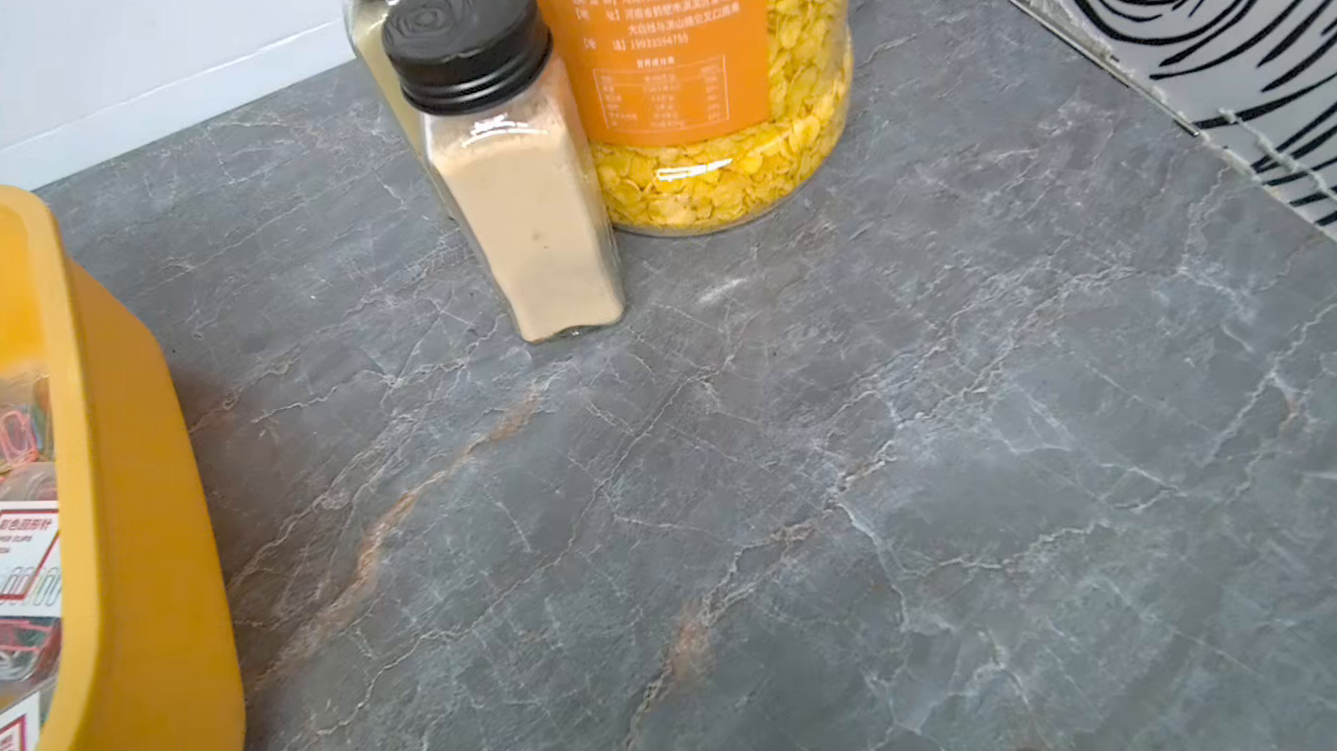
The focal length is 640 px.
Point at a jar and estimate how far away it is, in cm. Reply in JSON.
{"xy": [466, 39], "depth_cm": 16.0}
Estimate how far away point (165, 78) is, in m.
0.38
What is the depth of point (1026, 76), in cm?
27.8
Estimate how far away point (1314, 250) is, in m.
0.22
